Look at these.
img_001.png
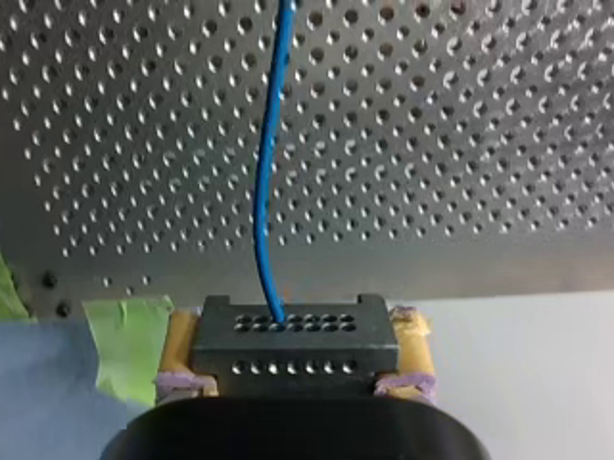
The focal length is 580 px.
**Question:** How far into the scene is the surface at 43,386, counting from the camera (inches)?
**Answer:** Maybe 19.3 in.

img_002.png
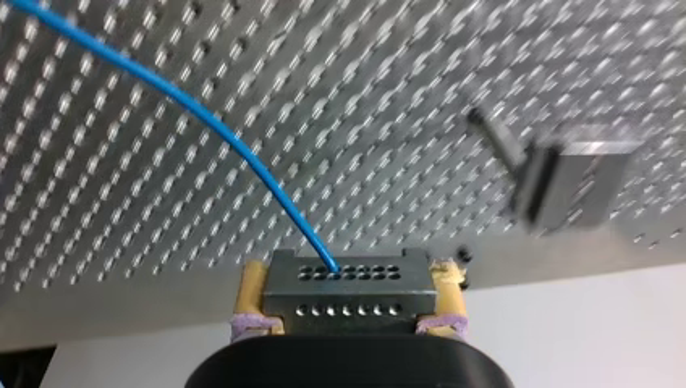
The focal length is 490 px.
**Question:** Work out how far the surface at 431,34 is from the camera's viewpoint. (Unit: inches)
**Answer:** I'd say 10.5 in.

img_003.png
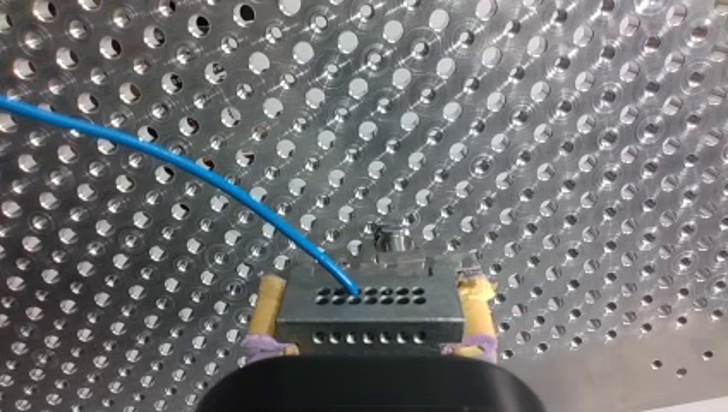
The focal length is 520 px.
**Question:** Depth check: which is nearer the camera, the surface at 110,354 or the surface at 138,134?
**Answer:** The surface at 138,134, by the look of it.

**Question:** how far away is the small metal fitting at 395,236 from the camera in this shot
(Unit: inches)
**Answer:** 9.8 in, roughly.

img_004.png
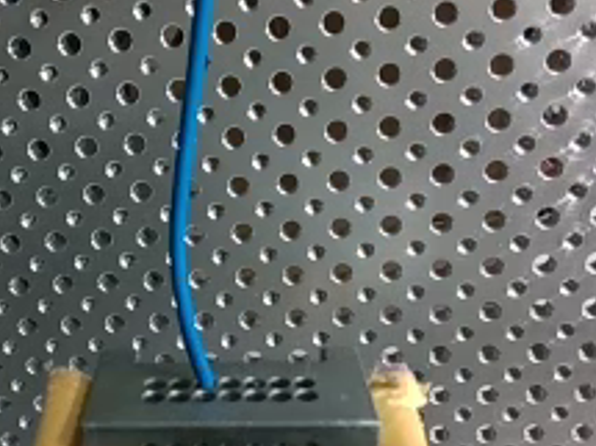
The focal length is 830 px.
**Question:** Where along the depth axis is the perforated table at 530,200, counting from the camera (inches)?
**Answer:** It's roughly 13.0 in from the lens.

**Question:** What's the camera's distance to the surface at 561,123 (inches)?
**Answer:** Approximately 12.5 in.

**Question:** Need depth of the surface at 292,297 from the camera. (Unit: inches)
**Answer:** Around 13.7 in.

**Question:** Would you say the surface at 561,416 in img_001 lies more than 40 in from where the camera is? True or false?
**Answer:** false

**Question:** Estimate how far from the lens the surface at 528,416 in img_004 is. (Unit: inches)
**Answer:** The surface at 528,416 in img_004 sits about 14.4 in away.

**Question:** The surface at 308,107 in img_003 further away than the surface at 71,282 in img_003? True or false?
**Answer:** false

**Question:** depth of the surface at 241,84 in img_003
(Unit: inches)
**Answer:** Looks like 9.1 in.

